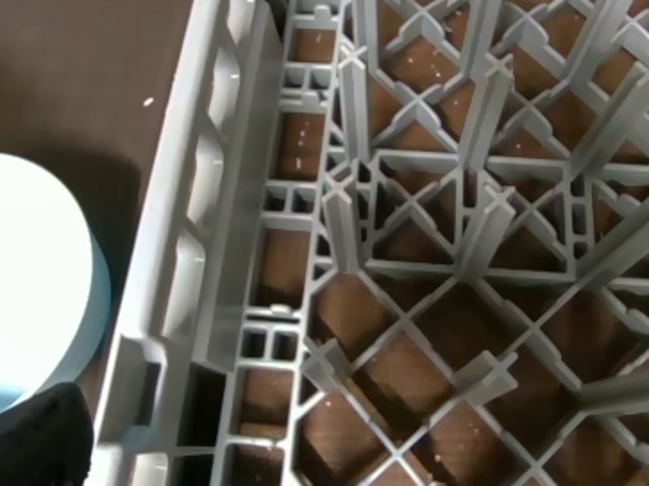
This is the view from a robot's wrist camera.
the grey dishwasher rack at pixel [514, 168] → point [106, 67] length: 0.225 metres
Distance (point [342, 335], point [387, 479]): 0.063 metres
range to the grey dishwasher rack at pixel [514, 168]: 0.268 metres
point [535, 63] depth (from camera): 0.294 metres
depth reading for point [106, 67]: 0.322 metres
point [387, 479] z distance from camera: 0.241 metres
